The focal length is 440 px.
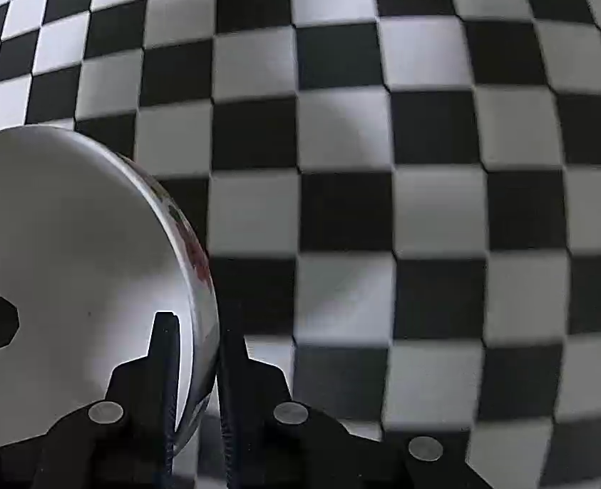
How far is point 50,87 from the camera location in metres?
0.243

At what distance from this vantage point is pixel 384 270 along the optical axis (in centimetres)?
20.7

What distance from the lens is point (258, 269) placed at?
216 millimetres

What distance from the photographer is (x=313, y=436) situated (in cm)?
7.3

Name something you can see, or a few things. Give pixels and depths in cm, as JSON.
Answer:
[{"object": "black-and-white checkered cloth", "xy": [412, 158], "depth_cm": 20.8}]

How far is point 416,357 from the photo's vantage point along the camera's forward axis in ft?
0.663

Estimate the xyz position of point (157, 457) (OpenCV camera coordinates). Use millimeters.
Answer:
(-23, 38, 67)

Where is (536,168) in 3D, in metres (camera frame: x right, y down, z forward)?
(0.123, -0.035, 0.198)

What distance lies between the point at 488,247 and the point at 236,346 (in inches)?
5.77

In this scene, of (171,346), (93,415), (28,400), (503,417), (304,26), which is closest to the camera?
(93,415)

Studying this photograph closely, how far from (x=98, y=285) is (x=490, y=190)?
182mm

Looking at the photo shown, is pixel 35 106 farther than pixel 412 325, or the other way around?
pixel 35 106

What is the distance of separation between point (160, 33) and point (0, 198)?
15.6 cm

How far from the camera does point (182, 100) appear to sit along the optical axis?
22.8cm

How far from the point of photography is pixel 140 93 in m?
0.232

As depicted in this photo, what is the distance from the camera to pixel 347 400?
20.5cm

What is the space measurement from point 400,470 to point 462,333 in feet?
0.469

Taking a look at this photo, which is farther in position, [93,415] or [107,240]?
[107,240]
